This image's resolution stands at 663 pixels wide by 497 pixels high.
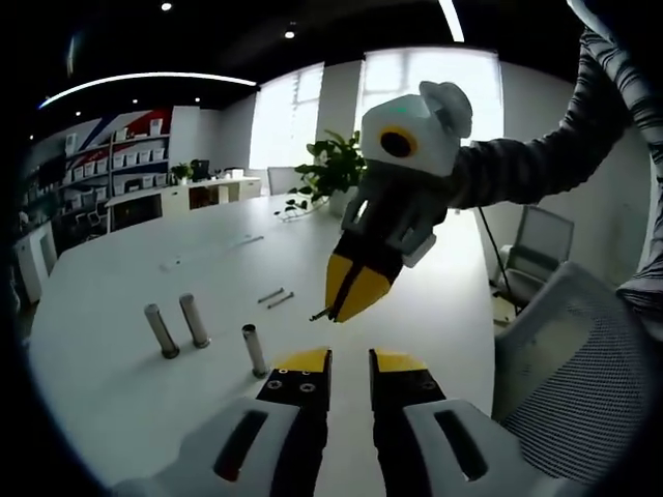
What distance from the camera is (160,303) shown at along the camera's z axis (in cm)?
25.0

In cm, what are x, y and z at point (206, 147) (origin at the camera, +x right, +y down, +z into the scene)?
(-334.6, -254.2, 405.7)

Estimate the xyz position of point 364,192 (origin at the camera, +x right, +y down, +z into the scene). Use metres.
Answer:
(0.016, -0.052, 0.183)

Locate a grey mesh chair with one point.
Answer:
(580, 361)

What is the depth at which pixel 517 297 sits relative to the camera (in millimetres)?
980

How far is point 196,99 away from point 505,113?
19.524 ft

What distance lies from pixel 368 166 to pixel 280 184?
1.636m

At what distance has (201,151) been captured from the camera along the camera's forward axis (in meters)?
3.967

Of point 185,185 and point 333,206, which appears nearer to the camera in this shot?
point 333,206

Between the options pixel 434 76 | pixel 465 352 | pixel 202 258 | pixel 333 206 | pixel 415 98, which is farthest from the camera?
pixel 434 76

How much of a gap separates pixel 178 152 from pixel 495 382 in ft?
18.575

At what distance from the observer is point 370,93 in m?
2.340

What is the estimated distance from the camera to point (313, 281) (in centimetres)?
38.3

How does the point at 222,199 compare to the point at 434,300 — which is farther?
the point at 222,199

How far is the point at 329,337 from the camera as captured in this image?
258 mm

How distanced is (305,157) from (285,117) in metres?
0.954

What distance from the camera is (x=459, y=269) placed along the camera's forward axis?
0.487 meters

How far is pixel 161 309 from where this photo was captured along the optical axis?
0.788 feet
